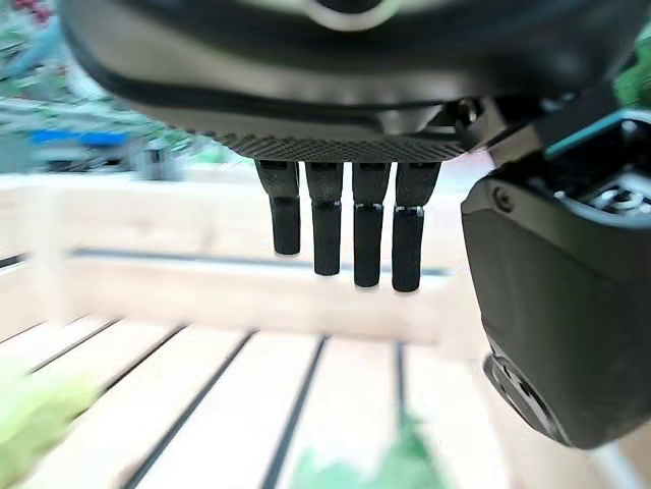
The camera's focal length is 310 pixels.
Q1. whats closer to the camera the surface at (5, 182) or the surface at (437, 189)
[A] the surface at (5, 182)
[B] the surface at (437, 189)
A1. B

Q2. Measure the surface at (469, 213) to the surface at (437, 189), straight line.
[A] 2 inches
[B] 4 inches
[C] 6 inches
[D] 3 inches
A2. C

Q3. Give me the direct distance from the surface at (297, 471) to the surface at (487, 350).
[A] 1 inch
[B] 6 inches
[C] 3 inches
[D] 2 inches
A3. B

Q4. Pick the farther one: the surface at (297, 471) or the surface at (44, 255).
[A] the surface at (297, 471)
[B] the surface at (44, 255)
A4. B

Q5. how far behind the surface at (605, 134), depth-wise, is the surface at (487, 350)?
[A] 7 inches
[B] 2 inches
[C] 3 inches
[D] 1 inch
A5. A

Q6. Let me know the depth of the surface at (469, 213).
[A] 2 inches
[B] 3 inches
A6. B

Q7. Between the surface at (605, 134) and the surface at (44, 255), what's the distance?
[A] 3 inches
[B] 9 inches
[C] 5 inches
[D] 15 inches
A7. D

